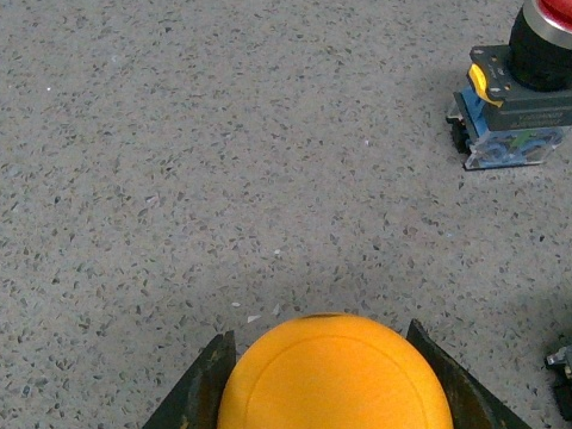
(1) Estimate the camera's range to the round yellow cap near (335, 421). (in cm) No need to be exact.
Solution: 7 centimeters
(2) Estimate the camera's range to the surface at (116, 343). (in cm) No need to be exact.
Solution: 15 centimeters
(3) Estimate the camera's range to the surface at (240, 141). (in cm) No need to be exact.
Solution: 20 centimeters
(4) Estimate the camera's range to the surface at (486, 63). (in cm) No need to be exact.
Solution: 17 centimeters
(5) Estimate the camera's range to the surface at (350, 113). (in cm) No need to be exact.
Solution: 21 centimeters
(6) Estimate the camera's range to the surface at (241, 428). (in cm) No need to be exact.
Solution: 7 centimeters
